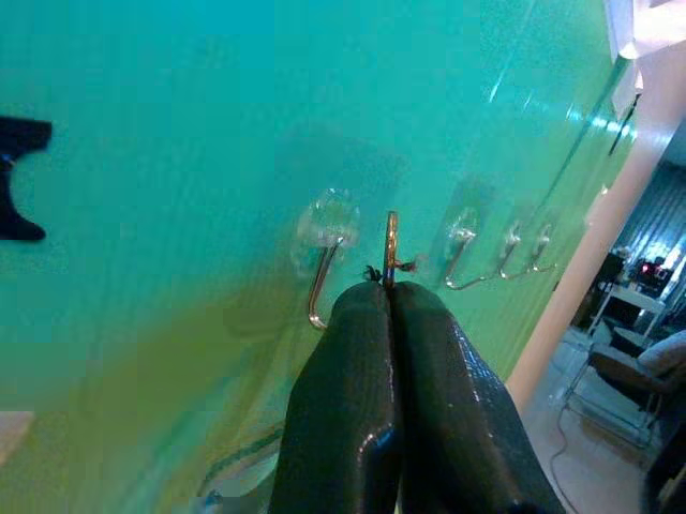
Pixel 169,73 has a depth from the camera of 68 mm.
From where the picture was taken, pixel 364,124 is about 103 mm away.
Pixel 169,73 lies at a distance from pixel 364,124 of about 48 mm.
